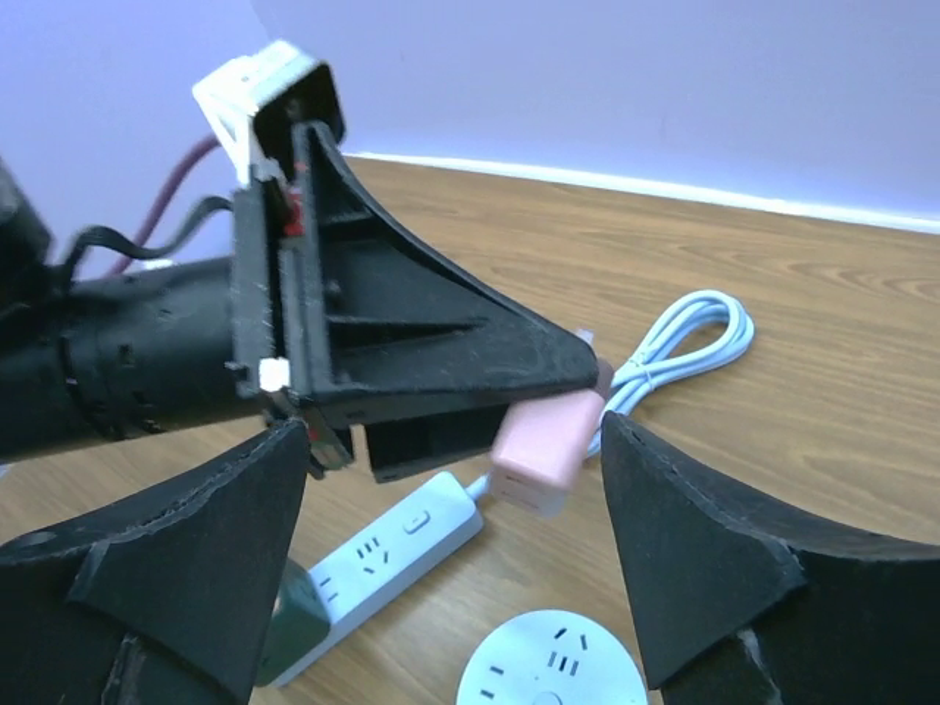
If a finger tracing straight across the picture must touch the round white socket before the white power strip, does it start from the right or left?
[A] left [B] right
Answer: [B] right
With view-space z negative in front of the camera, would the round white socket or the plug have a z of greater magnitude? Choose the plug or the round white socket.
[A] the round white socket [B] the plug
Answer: [A] the round white socket
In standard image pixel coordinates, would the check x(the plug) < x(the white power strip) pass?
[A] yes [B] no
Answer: [B] no
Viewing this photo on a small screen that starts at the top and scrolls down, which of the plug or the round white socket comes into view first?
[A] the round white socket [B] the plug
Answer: [B] the plug
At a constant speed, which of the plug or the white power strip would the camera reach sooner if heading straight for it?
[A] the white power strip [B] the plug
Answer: [B] the plug
